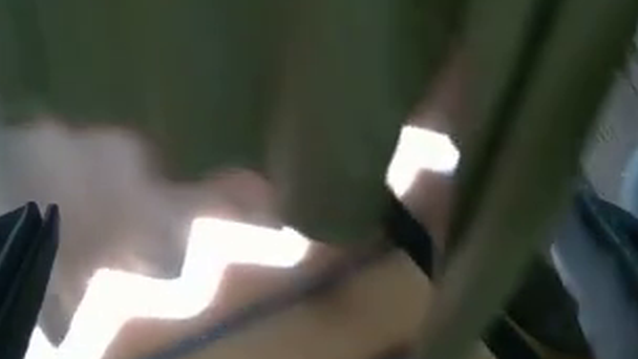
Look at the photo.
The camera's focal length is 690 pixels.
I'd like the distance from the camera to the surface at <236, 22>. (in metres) 0.473 metres
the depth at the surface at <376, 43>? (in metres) 0.429 metres
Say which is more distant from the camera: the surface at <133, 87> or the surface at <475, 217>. the surface at <133, 87>
